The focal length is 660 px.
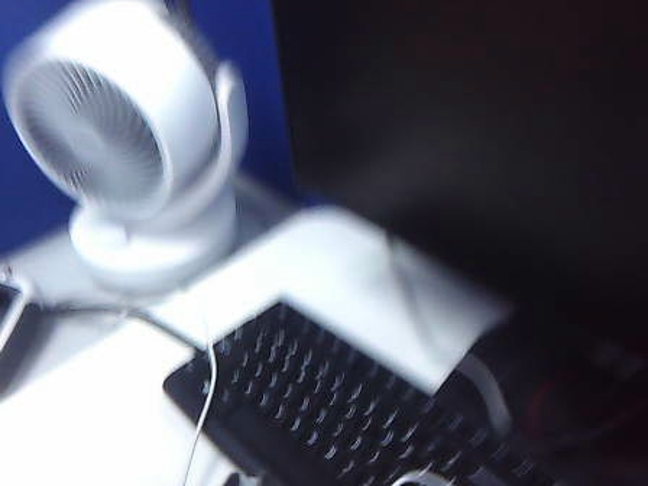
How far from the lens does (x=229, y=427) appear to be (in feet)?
1.718

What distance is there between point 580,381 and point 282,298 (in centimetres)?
27.4

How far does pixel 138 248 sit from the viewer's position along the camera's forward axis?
754 millimetres

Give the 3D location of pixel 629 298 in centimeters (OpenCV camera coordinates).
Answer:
(18.4, 3.3, 40.4)

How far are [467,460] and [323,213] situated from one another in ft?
1.245

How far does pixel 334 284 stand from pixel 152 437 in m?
0.241

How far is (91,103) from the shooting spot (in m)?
0.656

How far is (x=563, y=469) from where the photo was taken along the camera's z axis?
0.493 meters

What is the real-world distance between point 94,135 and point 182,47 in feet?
0.431

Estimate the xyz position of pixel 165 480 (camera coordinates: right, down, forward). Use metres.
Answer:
(-0.127, 0.191, 0.530)

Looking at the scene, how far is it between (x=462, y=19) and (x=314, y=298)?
35.9cm

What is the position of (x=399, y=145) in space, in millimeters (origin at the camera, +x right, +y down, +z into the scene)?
(56, -72, 483)

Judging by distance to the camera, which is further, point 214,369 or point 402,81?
point 214,369

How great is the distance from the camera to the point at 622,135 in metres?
0.357

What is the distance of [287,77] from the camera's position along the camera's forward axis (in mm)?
539

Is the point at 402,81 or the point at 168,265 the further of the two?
the point at 168,265

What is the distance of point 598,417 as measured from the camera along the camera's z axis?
503mm

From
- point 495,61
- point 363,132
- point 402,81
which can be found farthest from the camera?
point 363,132

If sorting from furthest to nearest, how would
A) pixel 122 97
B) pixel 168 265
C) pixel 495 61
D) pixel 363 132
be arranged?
pixel 168 265 > pixel 122 97 > pixel 363 132 > pixel 495 61

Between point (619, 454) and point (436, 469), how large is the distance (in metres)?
0.143

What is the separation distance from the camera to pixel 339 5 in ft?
1.485

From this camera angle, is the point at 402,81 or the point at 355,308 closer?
the point at 402,81

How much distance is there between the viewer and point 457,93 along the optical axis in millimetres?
421
